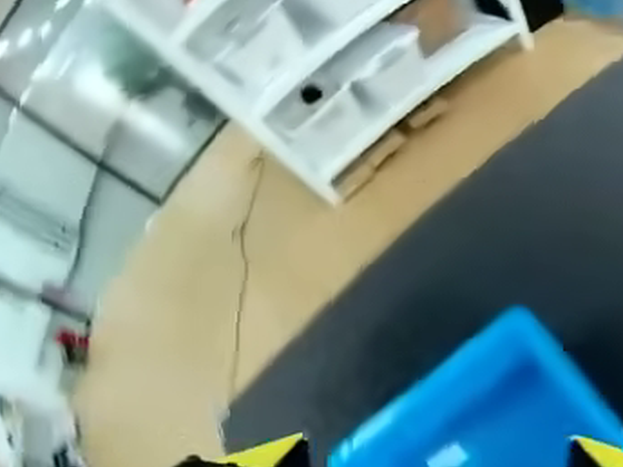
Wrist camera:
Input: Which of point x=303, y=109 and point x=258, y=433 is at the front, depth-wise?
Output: point x=258, y=433
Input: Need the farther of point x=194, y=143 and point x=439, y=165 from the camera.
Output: point x=194, y=143
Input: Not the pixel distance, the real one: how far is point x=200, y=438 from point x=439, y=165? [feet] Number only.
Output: 5.0
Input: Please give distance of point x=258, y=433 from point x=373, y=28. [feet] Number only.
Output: 4.9
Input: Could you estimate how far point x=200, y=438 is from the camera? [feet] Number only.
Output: 5.0
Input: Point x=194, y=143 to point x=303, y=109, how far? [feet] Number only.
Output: 6.1
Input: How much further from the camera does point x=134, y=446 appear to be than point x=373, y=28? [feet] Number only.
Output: 1.6
